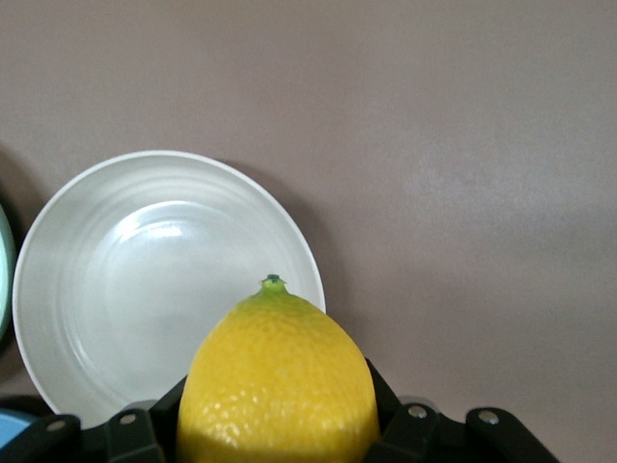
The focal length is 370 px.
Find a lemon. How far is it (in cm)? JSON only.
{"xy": [280, 390], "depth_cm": 9.7}
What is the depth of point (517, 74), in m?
0.227
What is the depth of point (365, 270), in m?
0.245
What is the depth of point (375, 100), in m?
0.236
